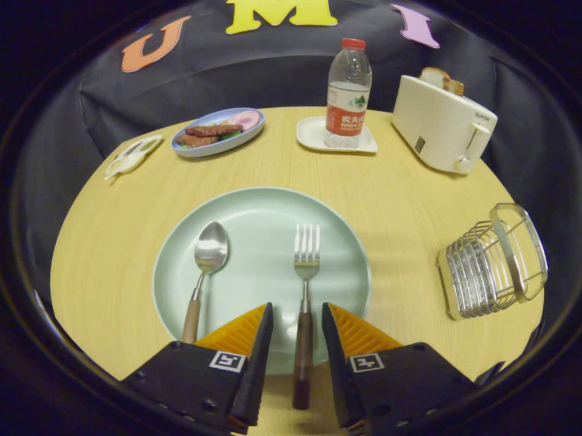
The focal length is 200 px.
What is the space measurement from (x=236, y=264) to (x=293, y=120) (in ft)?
1.268

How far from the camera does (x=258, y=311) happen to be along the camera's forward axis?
0.421ft

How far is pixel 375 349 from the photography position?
70mm

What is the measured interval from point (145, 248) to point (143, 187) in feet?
0.546

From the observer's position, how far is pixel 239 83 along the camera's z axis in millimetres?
474

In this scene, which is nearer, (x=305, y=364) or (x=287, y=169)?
(x=305, y=364)

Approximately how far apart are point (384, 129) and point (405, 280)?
0.377 meters

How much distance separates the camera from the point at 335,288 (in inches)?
6.36

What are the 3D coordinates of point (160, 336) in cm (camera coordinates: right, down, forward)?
(-14.4, 14.4, 13.2)

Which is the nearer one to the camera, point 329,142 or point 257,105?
point 329,142

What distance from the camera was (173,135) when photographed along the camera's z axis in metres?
0.432

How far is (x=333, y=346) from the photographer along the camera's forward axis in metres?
0.082

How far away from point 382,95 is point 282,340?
76.2 centimetres

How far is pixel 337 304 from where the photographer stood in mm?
152

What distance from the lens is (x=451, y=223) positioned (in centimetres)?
20.2

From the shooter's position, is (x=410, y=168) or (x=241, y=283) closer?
(x=241, y=283)

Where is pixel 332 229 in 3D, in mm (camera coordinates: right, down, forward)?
(41, 13, 192)

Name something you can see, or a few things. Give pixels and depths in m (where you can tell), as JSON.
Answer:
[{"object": "plate", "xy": [263, 209], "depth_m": 0.221}, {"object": "fork", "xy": [305, 285], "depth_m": 0.162}, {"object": "wire holder", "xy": [491, 261]}, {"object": "toaster", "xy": [444, 124], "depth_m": 0.186}, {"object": "bottle", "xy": [348, 91], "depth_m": 0.202}]
